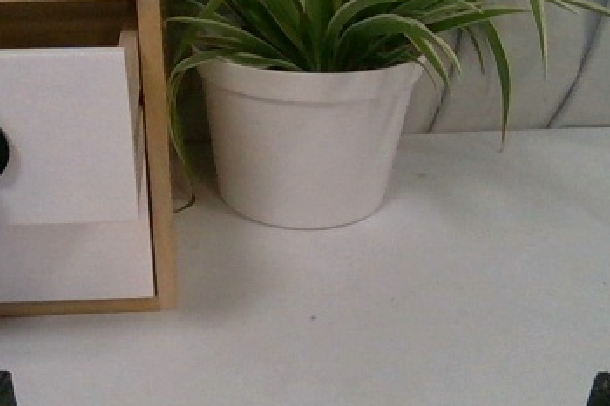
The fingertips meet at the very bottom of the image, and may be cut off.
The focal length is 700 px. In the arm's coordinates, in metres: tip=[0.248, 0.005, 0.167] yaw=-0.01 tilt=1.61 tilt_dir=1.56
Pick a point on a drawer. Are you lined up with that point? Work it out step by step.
Drawer: at (47, 101)
Going straight down, the gripper lands: below the image
Gap right in the image ≈ -0.085 m
Gap up in the image ≈ 0.201 m
Image right, in the arm's axes = (cos(yaw), sin(yaw)) = (cos(-0.01), sin(-0.01)) = (1.000, -0.010)
Image up, in the arm's axes = (-sin(yaw), cos(yaw)) = (0.010, 1.000)
Move = gap right × image right + gap up × image up = -0.085 × (1.000, -0.010) + 0.201 × (0.010, 1.000) = (-0.083, 0.202) m
New position = tip + move = (0.248, 0.005) + (-0.083, 0.202) = (0.165, 0.207) m
Length of the move = √((-0.083)² + 0.202²) = 0.218 m
Lined up (within 0.02 m)? 0.218 ≥ 0.02, so no
